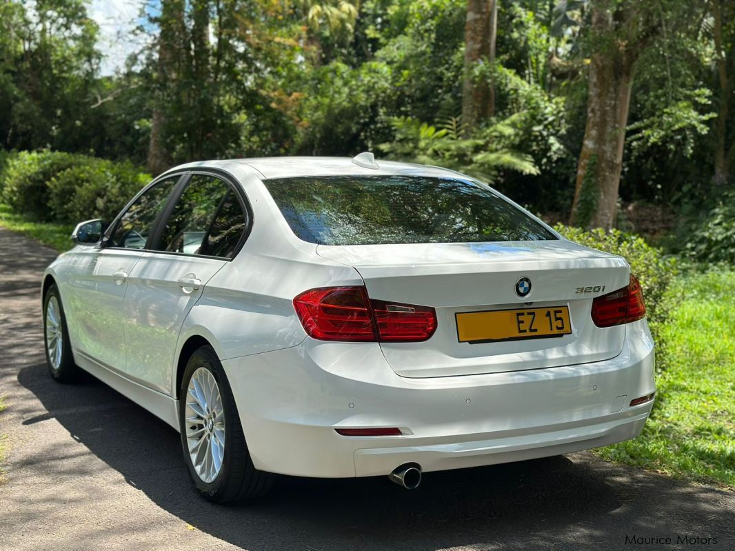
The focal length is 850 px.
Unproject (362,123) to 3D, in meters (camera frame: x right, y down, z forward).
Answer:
(-0.13, -3.91, 21.77)

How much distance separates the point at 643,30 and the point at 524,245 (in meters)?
7.96

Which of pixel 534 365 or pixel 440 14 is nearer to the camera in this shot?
pixel 534 365

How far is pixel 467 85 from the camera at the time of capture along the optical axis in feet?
52.5

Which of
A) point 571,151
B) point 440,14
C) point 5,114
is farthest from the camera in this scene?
point 5,114

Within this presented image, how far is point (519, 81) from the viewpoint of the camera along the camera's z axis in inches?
707

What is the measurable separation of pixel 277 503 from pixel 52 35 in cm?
4034

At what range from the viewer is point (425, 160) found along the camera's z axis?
14.3 m

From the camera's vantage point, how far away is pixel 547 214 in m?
17.4

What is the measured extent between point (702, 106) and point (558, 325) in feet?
44.4

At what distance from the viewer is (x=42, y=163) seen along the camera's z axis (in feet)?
70.0

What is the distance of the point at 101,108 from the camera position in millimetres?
36969

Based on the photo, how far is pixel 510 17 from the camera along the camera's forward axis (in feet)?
65.8

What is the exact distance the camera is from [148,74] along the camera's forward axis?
19.4 m

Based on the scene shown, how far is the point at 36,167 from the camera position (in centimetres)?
2139

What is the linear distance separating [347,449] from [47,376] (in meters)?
4.06

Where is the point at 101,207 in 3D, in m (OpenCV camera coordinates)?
(-5.24, -1.34, 16.69)

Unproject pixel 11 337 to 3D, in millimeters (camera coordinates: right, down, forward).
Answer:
(-3432, 598, 8164)

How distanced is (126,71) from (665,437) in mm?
17610

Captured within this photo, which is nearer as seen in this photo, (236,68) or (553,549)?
(553,549)

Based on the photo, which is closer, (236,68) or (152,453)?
(152,453)

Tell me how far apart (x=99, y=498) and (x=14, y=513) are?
1.28 ft

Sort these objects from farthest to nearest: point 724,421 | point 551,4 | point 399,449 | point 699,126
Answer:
point 551,4
point 699,126
point 724,421
point 399,449
